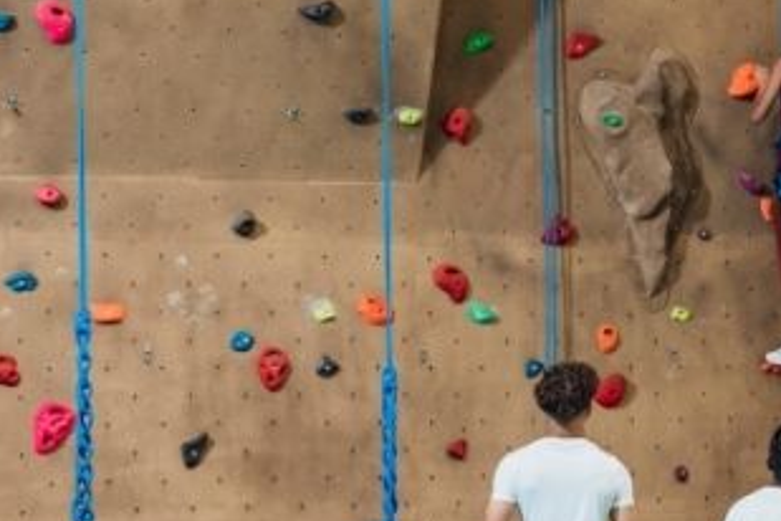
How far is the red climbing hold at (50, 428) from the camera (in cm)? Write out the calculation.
Opposite edges: (53, 401), (53, 453)
Actual size: about 20.9 cm
Apparent size = 453 - 401 = 52 px
Focal length: about 2240 px
Distance from the camera = focal length * actual size / apparent size = 2240 * 20.9 / 52 = 900.3 cm
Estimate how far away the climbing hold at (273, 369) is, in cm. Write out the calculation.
Opposite edges: (273, 346), (273, 392)
Actual size: about 19.1 cm
Apparent size = 392 - 346 = 46 px
Distance from the camera = focal length * actual size / apparent size = 2240 * 19.1 / 46 = 930.1 cm
